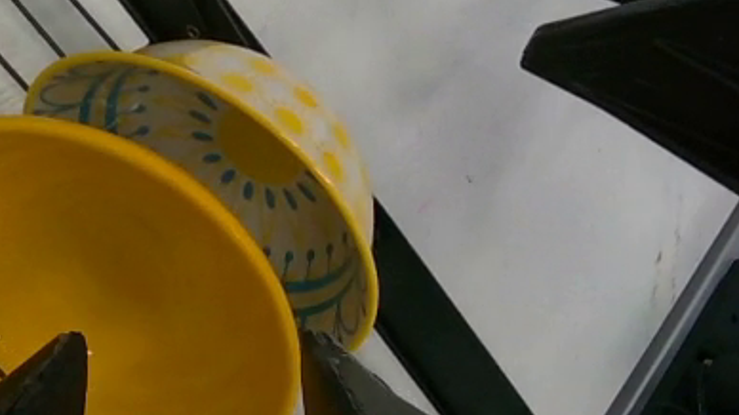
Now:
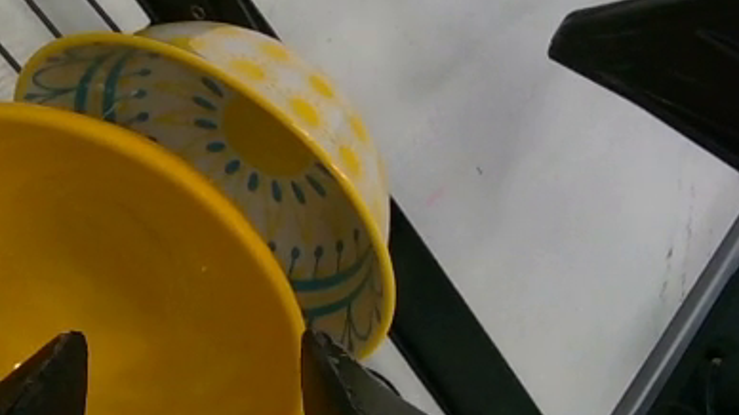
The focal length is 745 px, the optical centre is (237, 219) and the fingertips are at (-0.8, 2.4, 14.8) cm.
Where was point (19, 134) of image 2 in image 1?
[29, 145]
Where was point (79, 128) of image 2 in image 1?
[85, 138]
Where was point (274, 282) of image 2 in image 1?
[268, 285]
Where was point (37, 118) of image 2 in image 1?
[46, 130]
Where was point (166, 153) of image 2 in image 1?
[167, 163]
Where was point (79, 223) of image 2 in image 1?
[85, 228]
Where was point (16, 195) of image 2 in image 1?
[27, 203]
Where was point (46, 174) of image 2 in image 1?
[55, 183]
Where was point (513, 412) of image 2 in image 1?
[503, 409]
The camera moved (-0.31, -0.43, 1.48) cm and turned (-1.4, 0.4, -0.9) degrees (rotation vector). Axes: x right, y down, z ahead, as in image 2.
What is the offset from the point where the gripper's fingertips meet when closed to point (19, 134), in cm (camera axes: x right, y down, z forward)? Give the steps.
In image 1: (29, 145)
Lens distortion: small, but there's too little parallax to triangulate reliably
Depth ≈ 16.0 cm
Right of the camera = (x - centre x) · depth / focal length = (19 - 237) · 16.0 / 745 = -4.7 cm
Down from the camera = (y - centre y) · depth / focal length = (134 - 219) · 16.0 / 745 = -1.8 cm
Offset = (right, down, depth) - fingertips = (-4.7, -1.8, 16.0) - (-0.8, 2.4, 14.8) = (-3.9, -4.2, 1.2) cm
Would closing now pinch that exact spot? no
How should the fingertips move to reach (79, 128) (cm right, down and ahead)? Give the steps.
In image 1: (85, 138)
Lens distortion: small
Corrected for the turn = (85, 138) rotated by (1.4, -0.4, 0.9) degrees = (81, 117)
Parallax in y = 117 - 128 = -11 px
Pixels from centre = 117 - 219 = -102 px
Depth = (focal length · move down - pixels from centre · move ahead) / parallax = (745 · (-0.43) - (-102) · 1.48) / (-11) = (-320.35 - (-150.96)) / (-11) = -169.39 / (-11) = 15.4 cm
Right of the camera = (x - centre x) · depth / focal length = (79 - 237) · 15.4 / 745 = -3.3 cm
Down from the camera = (y - centre y) · depth / focal length = (128 - 219) · 15.4 / 745 = -1.9 cm
Offset = (right, down, depth) - fingertips = (-3.3, -1.9, 15.4) - (-0.8, 2.4, 14.8) = (-2.5, -4.3, 0.6) cm
Would closing now pinch that exact spot? no
